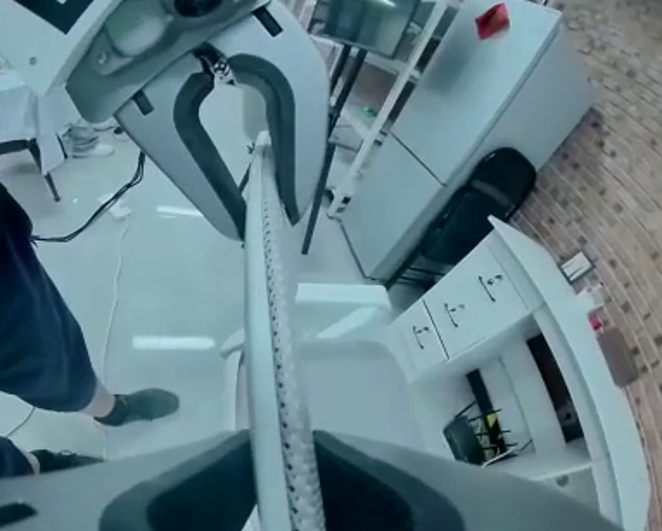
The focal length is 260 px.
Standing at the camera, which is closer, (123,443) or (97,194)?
(123,443)

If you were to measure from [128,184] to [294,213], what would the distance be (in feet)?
5.104

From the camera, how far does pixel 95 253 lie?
0.846m

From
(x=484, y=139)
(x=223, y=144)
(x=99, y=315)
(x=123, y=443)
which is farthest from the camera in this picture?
(x=223, y=144)

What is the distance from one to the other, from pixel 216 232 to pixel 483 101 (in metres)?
1.292

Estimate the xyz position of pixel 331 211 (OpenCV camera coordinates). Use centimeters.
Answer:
(0.4, -35.9, 176.6)

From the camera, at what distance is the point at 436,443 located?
1.027 meters

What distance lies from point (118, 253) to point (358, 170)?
4.484 feet

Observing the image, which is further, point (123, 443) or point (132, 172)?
point (132, 172)

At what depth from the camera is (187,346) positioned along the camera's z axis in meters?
0.804

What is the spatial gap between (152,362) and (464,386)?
153.8 cm

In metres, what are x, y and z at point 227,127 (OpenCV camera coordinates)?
(-0.826, -1.197, 2.006)

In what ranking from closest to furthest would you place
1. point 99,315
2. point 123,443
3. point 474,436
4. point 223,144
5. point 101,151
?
1. point 123,443
2. point 99,315
3. point 474,436
4. point 101,151
5. point 223,144

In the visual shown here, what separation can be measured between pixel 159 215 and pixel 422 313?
134.8 centimetres

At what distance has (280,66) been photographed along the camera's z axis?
4.02 inches

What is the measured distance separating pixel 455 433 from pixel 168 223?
171.3cm

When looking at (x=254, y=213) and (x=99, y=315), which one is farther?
(x=99, y=315)

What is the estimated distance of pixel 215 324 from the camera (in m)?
0.913

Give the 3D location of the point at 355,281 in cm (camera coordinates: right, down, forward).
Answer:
(13.6, 8.5, 146.4)

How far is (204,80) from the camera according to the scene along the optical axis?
105 mm

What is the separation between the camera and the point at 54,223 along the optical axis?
82.7 centimetres

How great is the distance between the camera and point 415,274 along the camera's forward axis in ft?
4.654

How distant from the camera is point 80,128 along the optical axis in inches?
45.88
